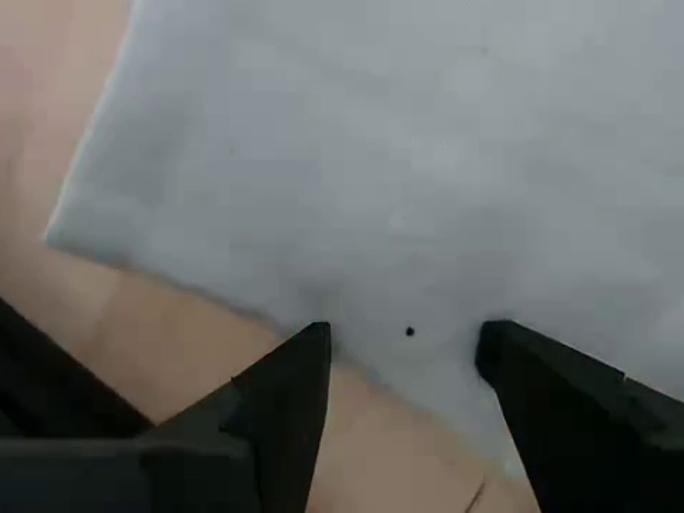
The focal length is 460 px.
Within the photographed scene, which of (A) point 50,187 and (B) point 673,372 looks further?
(A) point 50,187

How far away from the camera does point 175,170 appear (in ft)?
0.381

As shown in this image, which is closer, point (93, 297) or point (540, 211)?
point (540, 211)

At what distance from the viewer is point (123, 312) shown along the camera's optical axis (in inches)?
5.41

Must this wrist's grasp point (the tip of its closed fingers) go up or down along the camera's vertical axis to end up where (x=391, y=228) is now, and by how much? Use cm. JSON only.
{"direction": "up", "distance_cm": 2.7}

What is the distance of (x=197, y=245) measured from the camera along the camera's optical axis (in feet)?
0.391

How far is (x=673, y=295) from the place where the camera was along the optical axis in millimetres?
95

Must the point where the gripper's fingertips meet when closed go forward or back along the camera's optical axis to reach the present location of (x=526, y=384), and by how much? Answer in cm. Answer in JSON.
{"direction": "back", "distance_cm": 2.5}

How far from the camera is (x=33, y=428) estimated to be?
0.109 m

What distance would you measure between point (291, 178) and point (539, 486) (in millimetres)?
81

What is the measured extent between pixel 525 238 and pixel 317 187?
0.048 meters

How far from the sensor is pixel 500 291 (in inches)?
4.10

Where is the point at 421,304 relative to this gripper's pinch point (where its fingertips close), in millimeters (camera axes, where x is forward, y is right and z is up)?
(0, 2, 9)

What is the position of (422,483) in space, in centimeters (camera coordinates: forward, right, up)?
(12.3, 2.2, -6.1)

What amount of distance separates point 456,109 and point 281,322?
0.067 meters

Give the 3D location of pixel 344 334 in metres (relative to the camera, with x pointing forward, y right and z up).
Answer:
(0.115, 0.001, -0.019)

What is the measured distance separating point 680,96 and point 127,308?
0.479ft

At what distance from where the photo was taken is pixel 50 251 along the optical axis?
0.458 ft

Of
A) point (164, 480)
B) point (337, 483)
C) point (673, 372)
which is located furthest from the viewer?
point (337, 483)

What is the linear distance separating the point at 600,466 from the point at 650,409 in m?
0.011

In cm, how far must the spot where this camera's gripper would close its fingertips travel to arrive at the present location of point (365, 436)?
3.4

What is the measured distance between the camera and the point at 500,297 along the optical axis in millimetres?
105

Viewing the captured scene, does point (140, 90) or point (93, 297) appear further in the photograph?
point (93, 297)

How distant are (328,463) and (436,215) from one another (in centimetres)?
7.6

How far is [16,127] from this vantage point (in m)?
0.134

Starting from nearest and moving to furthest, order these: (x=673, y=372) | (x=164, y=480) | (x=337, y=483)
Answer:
(x=164, y=480), (x=673, y=372), (x=337, y=483)

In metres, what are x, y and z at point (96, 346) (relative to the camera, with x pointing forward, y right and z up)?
(0.143, -0.074, -0.027)
